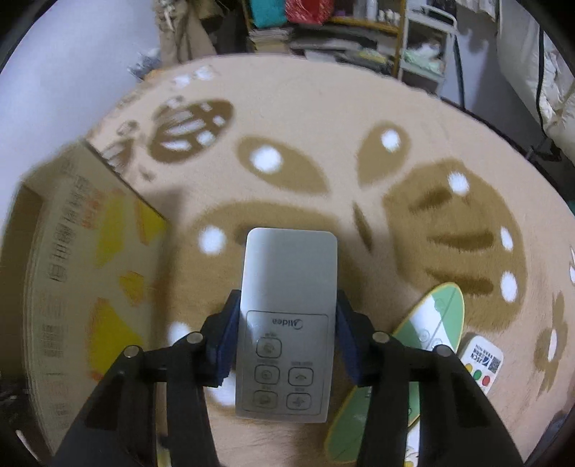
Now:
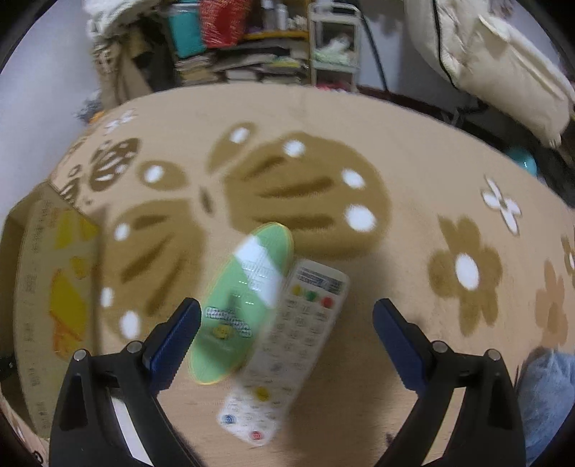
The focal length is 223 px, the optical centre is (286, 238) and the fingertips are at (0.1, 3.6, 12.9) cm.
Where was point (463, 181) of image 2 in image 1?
[561, 252]
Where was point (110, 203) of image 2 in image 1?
[187, 186]
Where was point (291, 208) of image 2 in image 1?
[462, 265]
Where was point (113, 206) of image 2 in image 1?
[194, 193]
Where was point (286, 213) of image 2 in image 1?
[458, 271]
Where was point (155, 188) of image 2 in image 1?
[271, 183]
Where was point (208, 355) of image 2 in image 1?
[355, 435]
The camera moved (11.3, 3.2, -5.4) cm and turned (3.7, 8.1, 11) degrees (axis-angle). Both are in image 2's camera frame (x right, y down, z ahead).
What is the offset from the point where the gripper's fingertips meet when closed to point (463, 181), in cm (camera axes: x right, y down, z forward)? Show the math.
Match in image 1: (561, 252)
Lens distortion: too large to triangulate
Depth by eye ≈ 20.8 cm
Right of the camera ≈ 22.4 cm
Down from the camera ≈ -7.3 cm
From the fingertips = (right, down, depth) − fingertips = (22.4, -7.3, 20.8) − (0.1, 3.6, 12.9) = (22.3, -10.9, 7.9) cm
Is that point where the fingertips would close? no
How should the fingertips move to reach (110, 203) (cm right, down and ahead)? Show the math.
Match in image 1: (187, 186)
Lens distortion: too large to triangulate
Depth by eye ≈ 22.3 cm
Right of the camera ≈ -23.3 cm
Down from the camera ≈ -4.7 cm
From the fingertips = (right, down, depth) − fingertips = (-23.3, -4.7, 22.3) − (0.1, 3.6, 12.9) = (-23.4, -8.3, 9.4) cm
Is that point where the fingertips would close? no
